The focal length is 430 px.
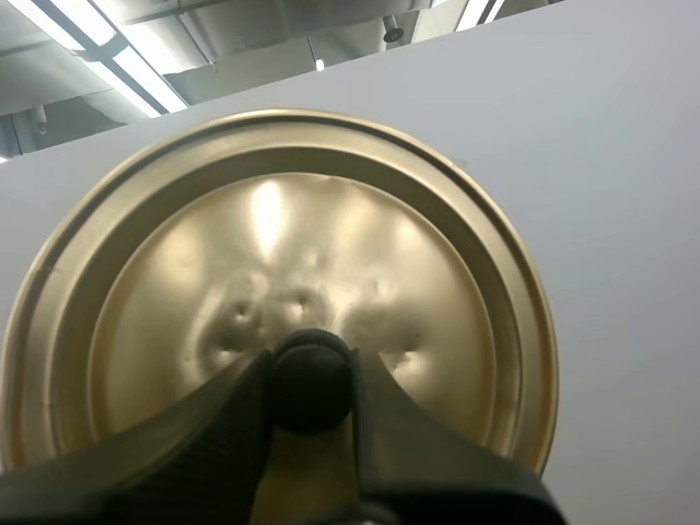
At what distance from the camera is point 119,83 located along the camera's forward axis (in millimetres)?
2798

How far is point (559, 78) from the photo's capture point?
40.9 centimetres

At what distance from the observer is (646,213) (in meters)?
0.404

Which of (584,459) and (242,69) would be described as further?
(242,69)

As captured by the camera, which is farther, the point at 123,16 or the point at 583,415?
the point at 123,16

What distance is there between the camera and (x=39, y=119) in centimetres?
305.3

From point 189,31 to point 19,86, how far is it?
1.133m

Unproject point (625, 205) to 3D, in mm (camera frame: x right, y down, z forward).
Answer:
(256, -54, 404)

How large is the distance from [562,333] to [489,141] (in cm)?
19.7

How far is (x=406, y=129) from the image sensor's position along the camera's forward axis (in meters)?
0.408

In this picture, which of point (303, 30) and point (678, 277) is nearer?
point (678, 277)

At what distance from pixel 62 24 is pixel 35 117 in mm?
1293

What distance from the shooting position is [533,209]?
1.329ft

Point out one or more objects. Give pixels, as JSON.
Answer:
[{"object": "golden lid", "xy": [327, 220]}]

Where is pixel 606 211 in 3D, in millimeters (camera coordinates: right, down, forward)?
(238, -48, 404)

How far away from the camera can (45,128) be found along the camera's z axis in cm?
305.4

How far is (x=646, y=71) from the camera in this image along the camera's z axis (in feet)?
1.339

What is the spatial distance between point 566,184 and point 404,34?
285.6 cm
